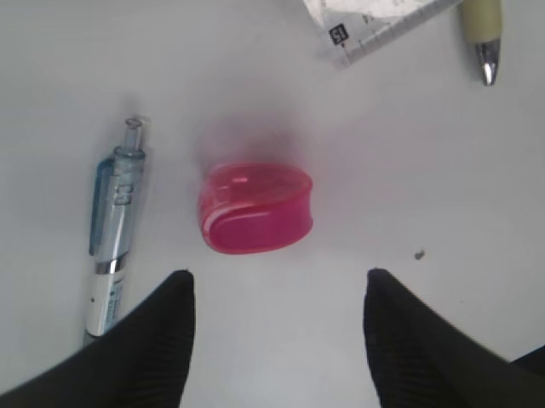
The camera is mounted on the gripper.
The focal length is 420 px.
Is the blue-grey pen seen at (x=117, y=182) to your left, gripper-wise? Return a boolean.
true
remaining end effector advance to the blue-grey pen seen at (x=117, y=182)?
approx. 4 centimetres
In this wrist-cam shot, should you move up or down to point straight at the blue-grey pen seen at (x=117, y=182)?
up
